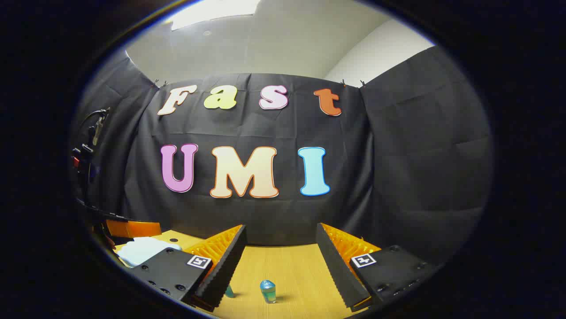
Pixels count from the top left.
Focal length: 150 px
[request] For this image, determine the depth of the surface at (295,176). I need it in meters.
[reply] Approx. 0.742 m
[request] Tell me how far it is between the surface at (245,195) and the surface at (297,198). I need it in meters.
[reply] Approx. 0.270 m
[request] How far apart, point to point, are the surface at (295,176) and the surface at (313,257), in meters?
[reply] Approx. 0.497 m
[request] How far into the scene is the surface at (171,163), counting from the camera, in meters?
[reply] Approx. 0.630 m
[request] Tell me the distance between the camera and the surface at (384,133). I need it in meters.
[reply] Approx. 0.775 m
